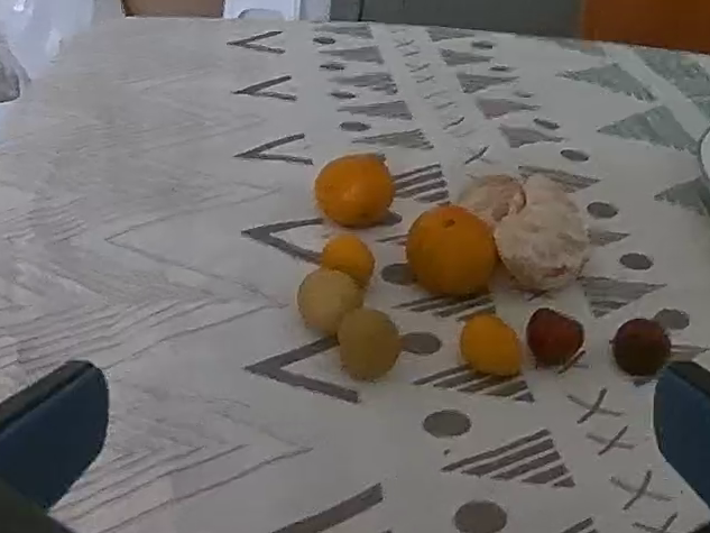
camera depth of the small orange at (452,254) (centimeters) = 36.3
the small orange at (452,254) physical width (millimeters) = 40
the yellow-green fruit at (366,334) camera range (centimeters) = 32.2
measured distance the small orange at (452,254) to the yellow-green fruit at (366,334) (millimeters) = 62
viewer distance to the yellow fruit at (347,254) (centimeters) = 36.5
